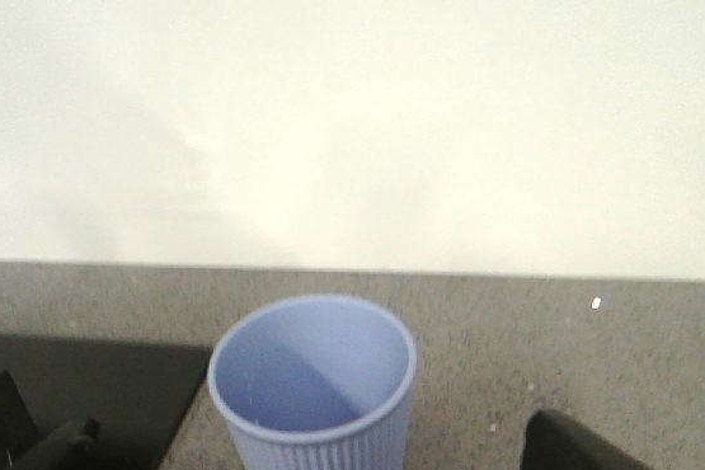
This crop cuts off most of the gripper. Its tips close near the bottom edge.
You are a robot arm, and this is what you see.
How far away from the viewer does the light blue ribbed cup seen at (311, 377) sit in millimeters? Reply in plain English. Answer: Roughly 295 mm from the viewpoint.
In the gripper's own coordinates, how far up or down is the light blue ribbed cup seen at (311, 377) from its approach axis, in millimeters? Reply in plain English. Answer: Move the gripper 71 mm down.
